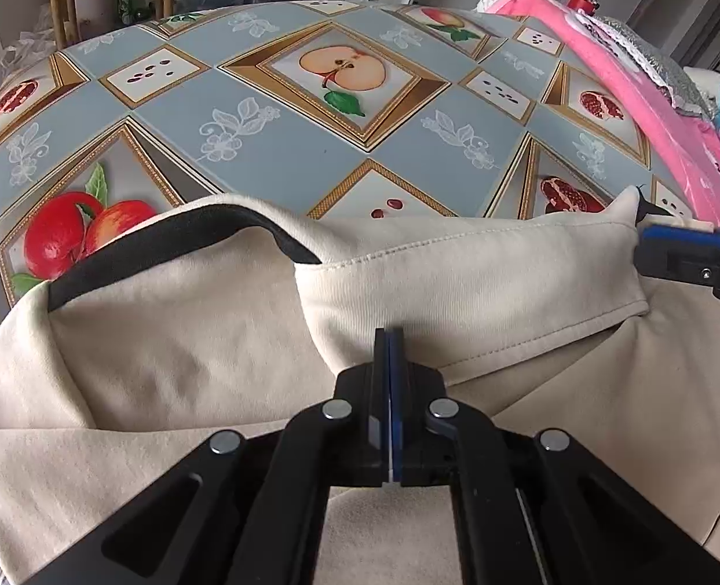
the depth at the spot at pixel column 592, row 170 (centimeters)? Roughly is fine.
It's 25 centimeters away.
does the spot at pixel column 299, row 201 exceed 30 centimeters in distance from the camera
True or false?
false
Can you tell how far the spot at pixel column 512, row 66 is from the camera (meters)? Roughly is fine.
It's 0.31 meters away.
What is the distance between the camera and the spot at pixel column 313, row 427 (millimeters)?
Its depth is about 76 millimeters.
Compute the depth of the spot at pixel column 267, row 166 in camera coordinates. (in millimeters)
Close to 169 millimeters.
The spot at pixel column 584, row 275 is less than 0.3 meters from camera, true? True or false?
true
